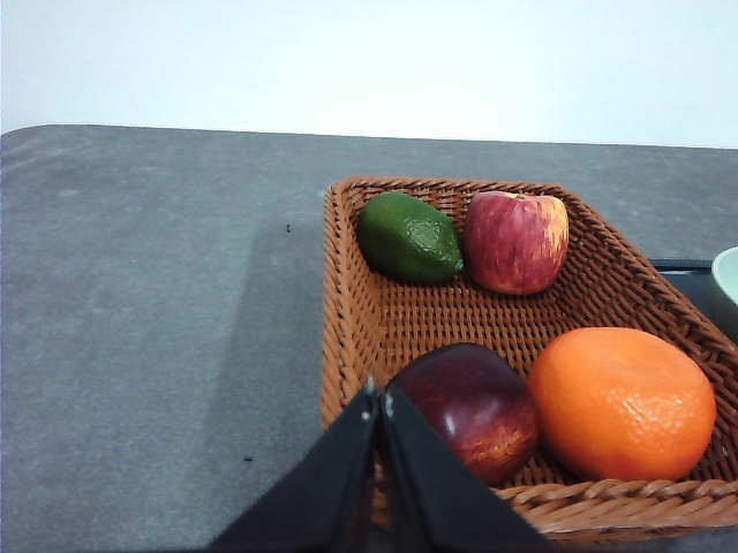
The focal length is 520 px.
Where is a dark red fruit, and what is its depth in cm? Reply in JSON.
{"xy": [473, 408], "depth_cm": 20.2}
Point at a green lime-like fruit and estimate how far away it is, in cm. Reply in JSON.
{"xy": [409, 239], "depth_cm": 35.1}
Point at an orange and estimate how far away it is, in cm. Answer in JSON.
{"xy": [623, 403], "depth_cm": 21.1}
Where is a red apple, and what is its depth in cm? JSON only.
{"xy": [518, 241], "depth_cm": 33.7}
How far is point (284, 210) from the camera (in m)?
0.503
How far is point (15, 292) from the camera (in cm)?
36.0
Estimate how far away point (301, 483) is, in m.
0.083
